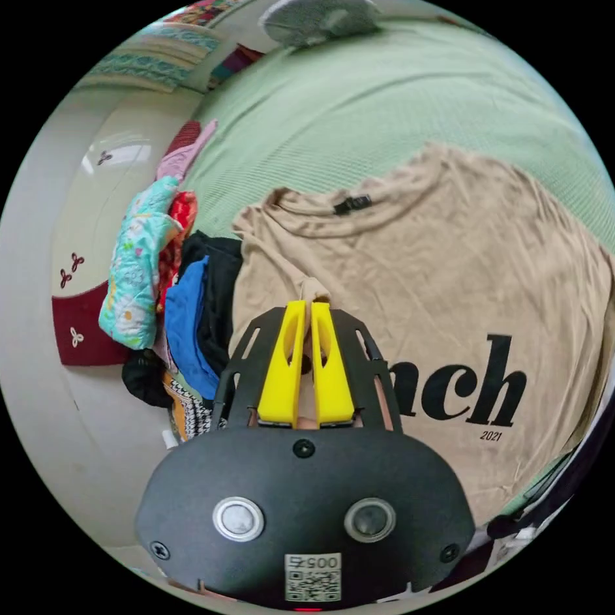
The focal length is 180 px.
More than 400 millimetres between the camera and the spot at 372,292? no
More than 500 millimetres between the camera and the spot at 204,248? no
More than 700 millimetres between the camera and the spot at 175,226? no
More than 400 millimetres between the camera and the spot at 377,310? no
More than 820 millimetres between the camera and the spot at 168,198? no
More than 66 millimetres between the camera and the spot at 440,310? yes
What's the range from the camera to the spot at 419,218 in millimeters? Tell me briefly. Looks like 142 millimetres.
Please compute the straight-line distance between the spot at 372,292 and the spot at 168,198. Give it in millimeters. Answer in a sentence. It's about 690 millimetres.
